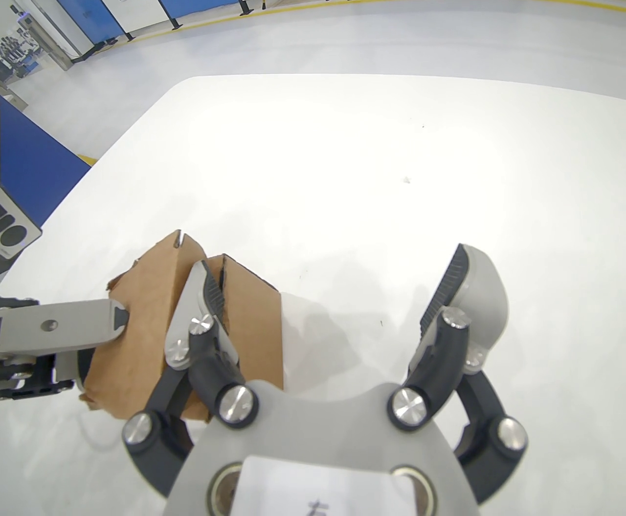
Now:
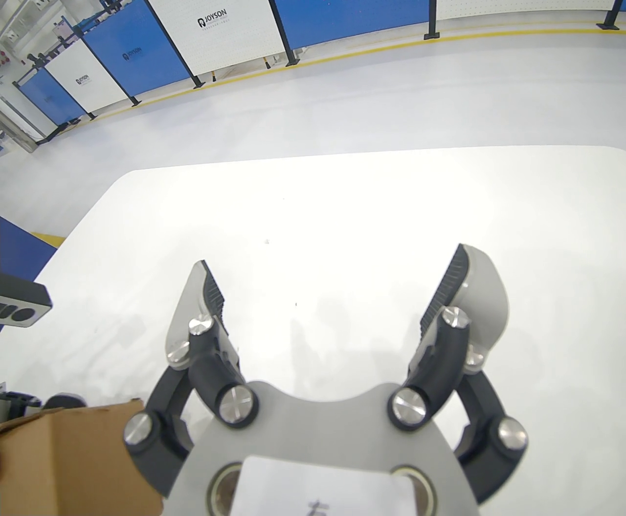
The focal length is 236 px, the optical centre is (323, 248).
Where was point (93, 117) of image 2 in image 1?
[130, 38]
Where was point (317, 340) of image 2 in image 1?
[515, 329]
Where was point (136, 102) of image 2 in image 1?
[176, 26]
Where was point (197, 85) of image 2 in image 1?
[245, 11]
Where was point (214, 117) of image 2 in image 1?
[261, 49]
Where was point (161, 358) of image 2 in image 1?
hidden
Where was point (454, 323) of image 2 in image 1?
on the gripper
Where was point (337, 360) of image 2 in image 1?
[551, 364]
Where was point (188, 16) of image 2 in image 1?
out of view
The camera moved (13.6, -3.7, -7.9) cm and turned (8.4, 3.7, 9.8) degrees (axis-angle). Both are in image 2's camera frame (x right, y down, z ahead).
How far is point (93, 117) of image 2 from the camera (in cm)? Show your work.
Same point in image 1: (130, 38)
Lens distortion: too large to triangulate
Estimated depth ≈ 414.2 cm
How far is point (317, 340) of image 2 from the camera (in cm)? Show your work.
Same point in image 1: (515, 329)
Lens distortion: small
With the camera's turn undone = (515, 329) rotated by (-8.4, -3.7, -9.8) degrees = (513, 331)
Shift in x = 513 − 317 = 196 px
Pixels from centre = 513 − 323 = 190 px
Depth = (focal length × move right − pixels from centre × move ahead) / shift = (236 × 13.6 − 190 × (-7.9)) / 196 = (3209.6 − (-1501)) / 196 = 4710.6 / 196 = 24.0 cm
